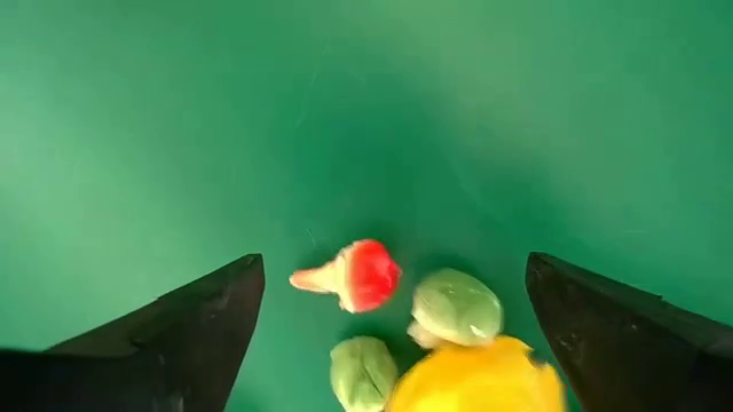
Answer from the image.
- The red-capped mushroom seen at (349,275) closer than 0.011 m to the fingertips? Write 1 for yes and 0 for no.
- 0
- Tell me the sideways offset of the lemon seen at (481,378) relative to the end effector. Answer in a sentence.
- The left/right displacement of the lemon seen at (481,378) relative to the tool tip is 23 mm to the right.
